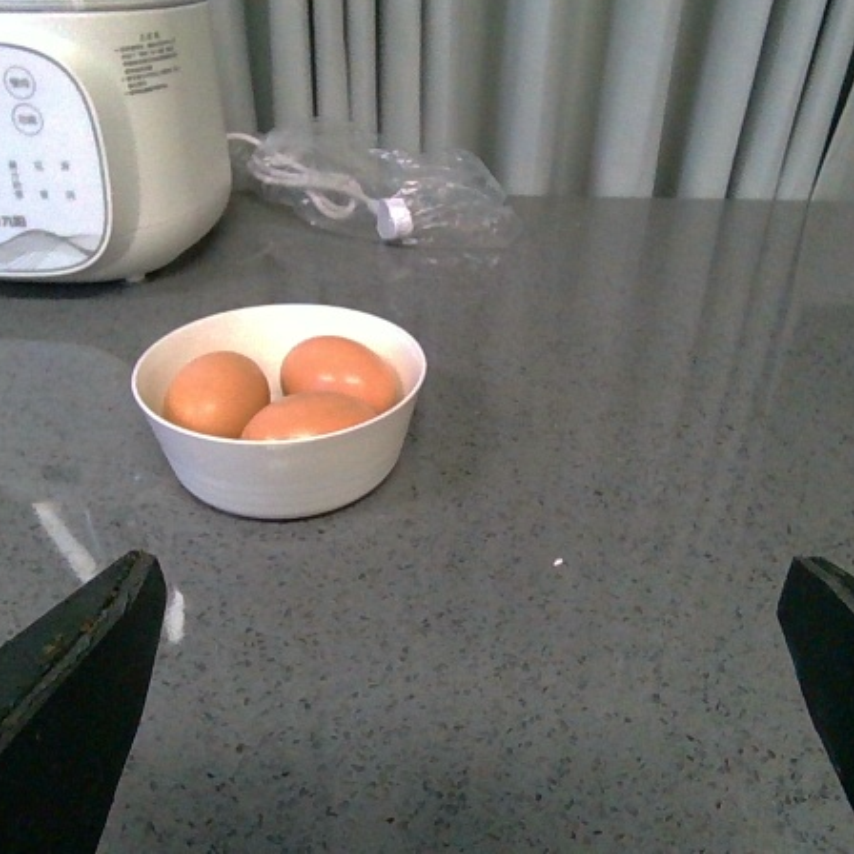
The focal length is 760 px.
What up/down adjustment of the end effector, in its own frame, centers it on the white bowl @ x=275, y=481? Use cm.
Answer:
down: 9.2 cm
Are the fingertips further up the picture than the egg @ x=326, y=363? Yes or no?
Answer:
no
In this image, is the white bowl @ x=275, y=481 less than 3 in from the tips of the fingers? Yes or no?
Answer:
no
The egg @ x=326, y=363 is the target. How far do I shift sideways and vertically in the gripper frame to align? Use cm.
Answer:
left: 3.9 cm; down: 7.8 cm
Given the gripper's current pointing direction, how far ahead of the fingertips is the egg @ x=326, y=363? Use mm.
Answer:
216 mm
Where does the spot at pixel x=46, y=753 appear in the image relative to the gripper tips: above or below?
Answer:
below
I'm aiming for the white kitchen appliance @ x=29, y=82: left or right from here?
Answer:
left
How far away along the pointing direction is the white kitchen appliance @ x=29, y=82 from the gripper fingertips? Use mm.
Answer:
360 mm
